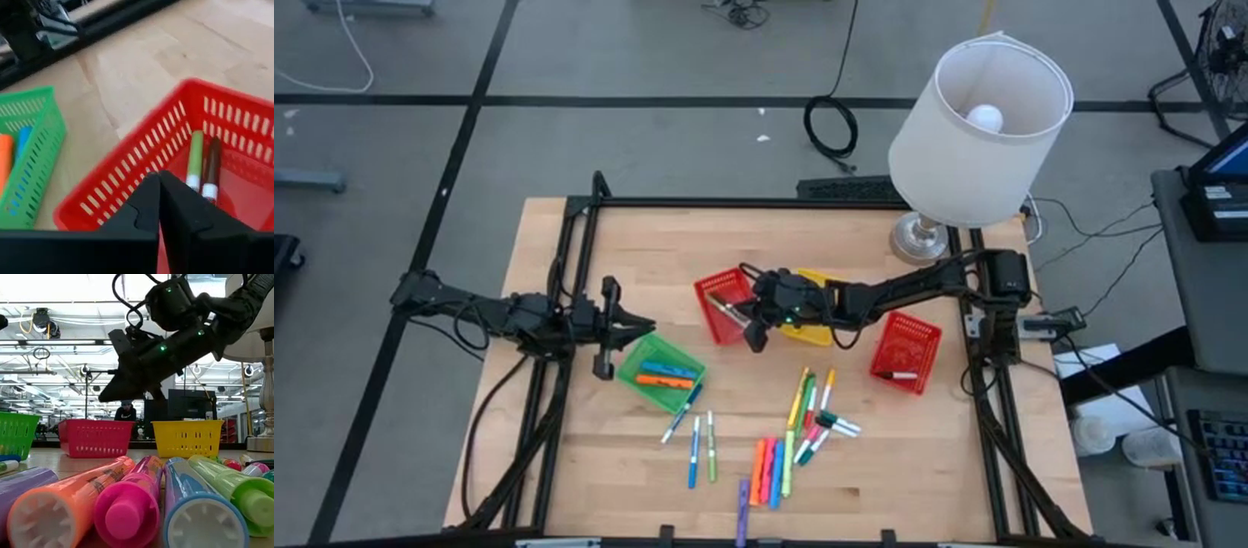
Query: camera to the dark marker at x=212, y=163 distance pls
[centimeters] Leave out the unit.
Result: 19.8
Query: Give the depth of the orange marker at x=2, y=171 relative to the camera. [centimeters] Leave out the unit.
Result: 25.2
Query: For this image, is the green marker at x=195, y=159 less than 45 centimeters away from the camera?
Result: yes
Query: what depth is the surface at x=18, y=262 at
[centimeters] Leave out the unit.
Result: 3.4
Query: If I'm looking through this camera, how far away is the surface at x=53, y=121 (centimeters)? Leave out the unit.
Result: 25.9
Query: Find the distance between the orange marker at x=2, y=171 and the dark marker at x=212, y=163. [centimeters] Leave out the unit.
Result: 20.8
